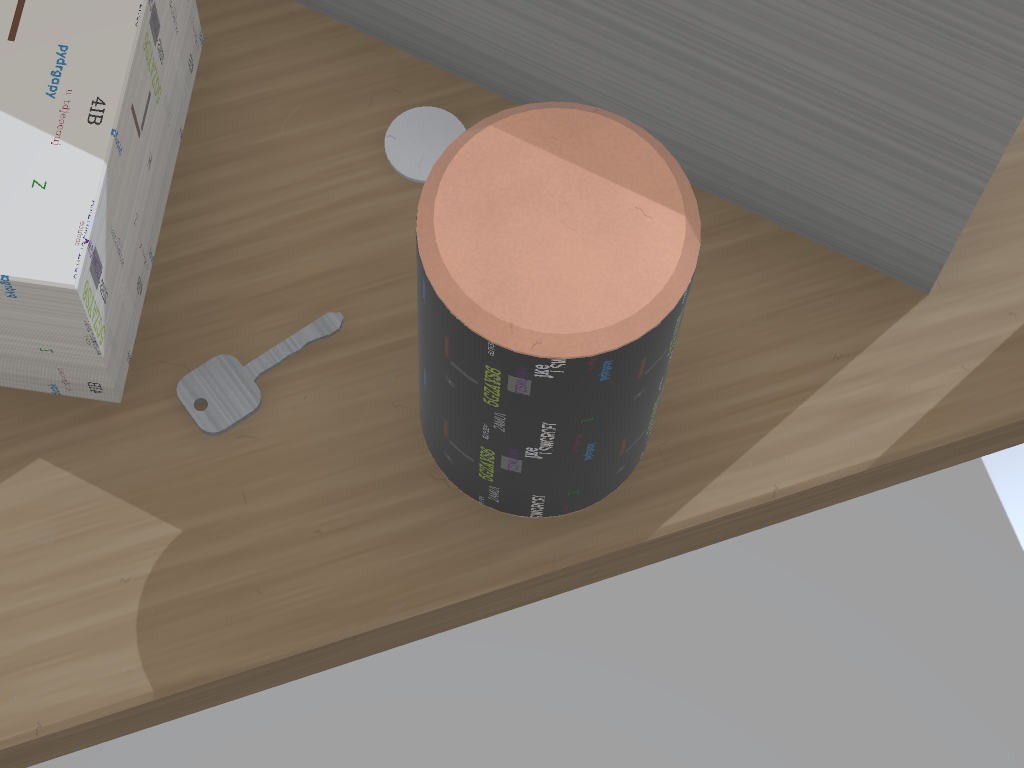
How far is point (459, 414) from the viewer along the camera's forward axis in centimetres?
51.7

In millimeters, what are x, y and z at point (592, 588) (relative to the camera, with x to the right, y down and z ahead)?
(51, 130, 1298)

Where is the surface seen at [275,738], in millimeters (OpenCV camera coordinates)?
(-145, 217, 1255)

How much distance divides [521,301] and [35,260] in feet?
0.43

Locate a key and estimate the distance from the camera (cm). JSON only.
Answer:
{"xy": [238, 381], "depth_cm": 58.0}

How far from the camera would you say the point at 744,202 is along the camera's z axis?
0.61 meters

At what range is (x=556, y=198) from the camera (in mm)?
472

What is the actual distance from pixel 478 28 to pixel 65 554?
190 millimetres

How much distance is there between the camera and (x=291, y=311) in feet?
1.94

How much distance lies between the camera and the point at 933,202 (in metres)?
0.56

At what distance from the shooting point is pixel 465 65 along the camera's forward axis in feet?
2.02

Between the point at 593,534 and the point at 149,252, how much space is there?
0.15m

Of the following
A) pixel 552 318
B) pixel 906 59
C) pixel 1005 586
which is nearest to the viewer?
pixel 552 318

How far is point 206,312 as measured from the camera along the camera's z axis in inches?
23.28

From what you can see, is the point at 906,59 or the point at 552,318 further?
the point at 906,59

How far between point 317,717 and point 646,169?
83.9cm

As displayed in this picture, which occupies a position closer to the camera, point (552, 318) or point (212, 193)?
point (552, 318)

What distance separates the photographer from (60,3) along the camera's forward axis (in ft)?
1.77
